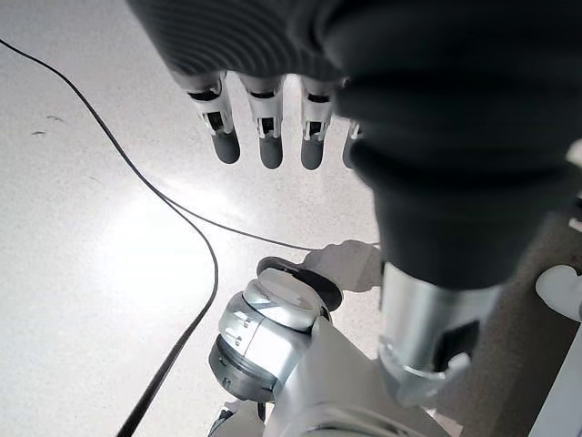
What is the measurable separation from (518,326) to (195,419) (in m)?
0.731

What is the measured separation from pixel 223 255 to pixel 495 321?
2.010ft

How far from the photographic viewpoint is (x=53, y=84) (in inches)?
25.49

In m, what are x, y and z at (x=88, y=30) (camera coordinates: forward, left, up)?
(0.638, 0.451, 0.483)

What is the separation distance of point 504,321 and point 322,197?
0.476m

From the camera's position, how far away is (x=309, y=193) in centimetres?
62.3

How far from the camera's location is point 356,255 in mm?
618

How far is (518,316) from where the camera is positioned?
1.962ft

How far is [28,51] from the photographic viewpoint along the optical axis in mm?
645

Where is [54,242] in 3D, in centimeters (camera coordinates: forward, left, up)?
(65.6, 54.3, -0.3)

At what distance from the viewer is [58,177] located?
0.652 metres

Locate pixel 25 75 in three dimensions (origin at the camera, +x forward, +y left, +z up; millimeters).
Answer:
(654, 615, 392)

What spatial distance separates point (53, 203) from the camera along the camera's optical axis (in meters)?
0.655

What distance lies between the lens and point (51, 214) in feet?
2.151

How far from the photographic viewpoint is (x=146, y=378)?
638 mm

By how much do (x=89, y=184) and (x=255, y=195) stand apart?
384mm

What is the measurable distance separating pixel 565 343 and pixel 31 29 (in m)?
1.385

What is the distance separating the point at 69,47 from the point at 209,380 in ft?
2.697
